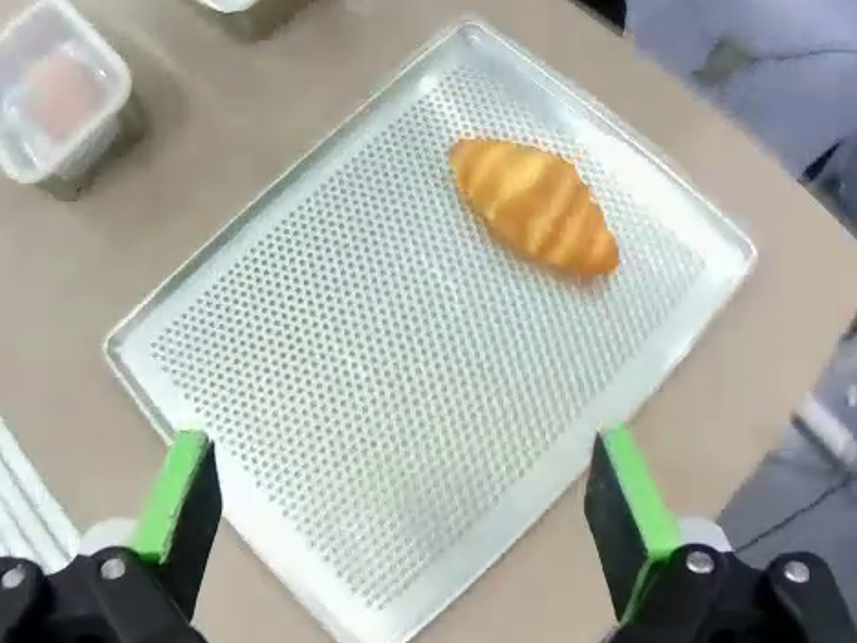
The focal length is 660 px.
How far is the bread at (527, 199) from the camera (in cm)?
47.4
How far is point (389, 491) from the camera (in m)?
0.430
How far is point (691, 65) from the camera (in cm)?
151.5
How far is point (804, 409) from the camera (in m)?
1.205
